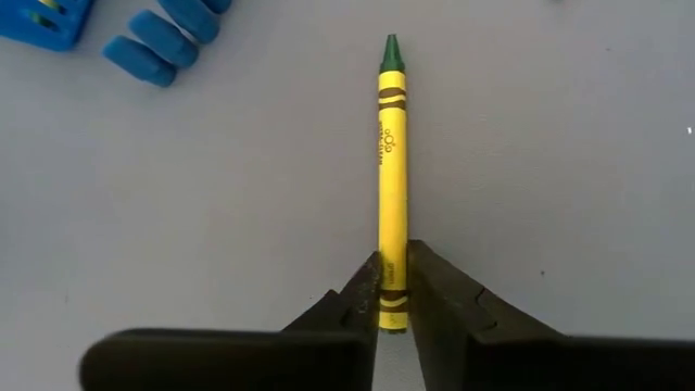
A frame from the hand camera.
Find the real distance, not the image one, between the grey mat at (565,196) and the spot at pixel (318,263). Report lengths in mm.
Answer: 79mm.
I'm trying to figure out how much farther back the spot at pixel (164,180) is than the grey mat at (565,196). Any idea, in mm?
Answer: 27mm.
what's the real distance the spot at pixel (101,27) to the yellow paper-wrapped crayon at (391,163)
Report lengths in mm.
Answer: 131mm.
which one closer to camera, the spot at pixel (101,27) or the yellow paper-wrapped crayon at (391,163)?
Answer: The yellow paper-wrapped crayon at (391,163).
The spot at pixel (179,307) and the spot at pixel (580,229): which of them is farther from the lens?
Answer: The spot at pixel (179,307).
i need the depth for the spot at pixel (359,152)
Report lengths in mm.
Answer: 116mm.
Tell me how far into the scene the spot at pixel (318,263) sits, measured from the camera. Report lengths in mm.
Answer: 117mm.
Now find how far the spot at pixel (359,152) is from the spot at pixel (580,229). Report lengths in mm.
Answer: 70mm.
